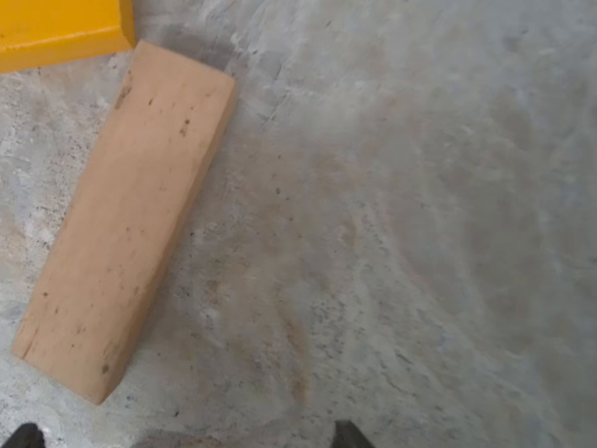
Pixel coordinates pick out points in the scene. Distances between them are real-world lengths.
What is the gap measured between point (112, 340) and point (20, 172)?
0.060 meters

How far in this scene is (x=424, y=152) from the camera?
13.7 cm

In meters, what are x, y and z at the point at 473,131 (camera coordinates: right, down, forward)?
(0.046, -0.024, 0.139)

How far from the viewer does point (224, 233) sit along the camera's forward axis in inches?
5.22

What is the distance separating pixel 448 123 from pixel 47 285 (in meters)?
0.120

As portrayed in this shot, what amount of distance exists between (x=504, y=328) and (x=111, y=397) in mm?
110

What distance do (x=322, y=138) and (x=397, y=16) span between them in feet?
0.129

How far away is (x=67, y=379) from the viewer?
0.371 ft

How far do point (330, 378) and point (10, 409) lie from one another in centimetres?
9.8

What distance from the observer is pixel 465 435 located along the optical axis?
13.7cm

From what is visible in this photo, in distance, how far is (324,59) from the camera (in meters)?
0.136

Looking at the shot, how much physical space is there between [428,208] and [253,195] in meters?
0.048

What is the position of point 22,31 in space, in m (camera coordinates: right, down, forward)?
(-0.080, -0.053, 0.112)

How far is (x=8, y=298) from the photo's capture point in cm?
12.5

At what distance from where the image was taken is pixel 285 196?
0.134 m

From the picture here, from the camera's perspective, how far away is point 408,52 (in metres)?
0.137

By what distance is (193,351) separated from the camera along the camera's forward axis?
5.18 inches

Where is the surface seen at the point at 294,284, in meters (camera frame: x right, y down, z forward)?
(-0.003, 0.016, 0.134)
